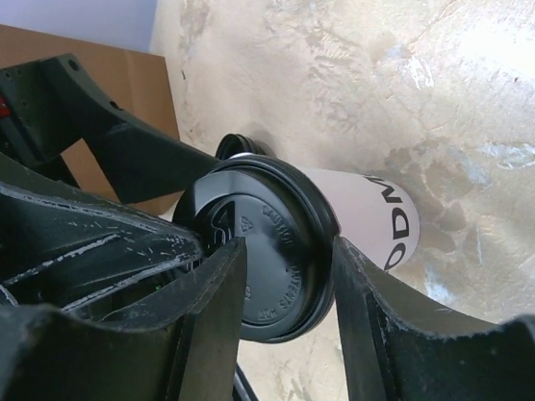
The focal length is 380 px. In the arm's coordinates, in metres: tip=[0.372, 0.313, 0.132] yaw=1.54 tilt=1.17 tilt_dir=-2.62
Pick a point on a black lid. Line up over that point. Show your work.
Black lid: at (259, 198)
Going straight down, the gripper lands at: (290, 244)
Offset right in the picture ≈ -0.014 m
Offset up in the picture ≈ 0.019 m
Picture right, in the arm's axes = (cos(yaw), sin(yaw)) = (cos(1.54), sin(1.54)) = (0.031, 1.000)
Picture up, in the arm's axes = (-sin(yaw), cos(yaw)) = (-1.000, 0.031)
Move = offset right × picture right + offset up × picture up = -0.014 × (0.031, 1.000) + 0.019 × (-1.000, 0.031) = (-0.019, -0.013) m
Target = tip + move = (0.372, 0.313) + (-0.019, -0.013) = (0.353, 0.300) m
Distance to move = √((-0.019)² + (-0.013)²) = 0.023 m
Already lined up (within 0.02 m)? 0.023 ≥ 0.02, so no
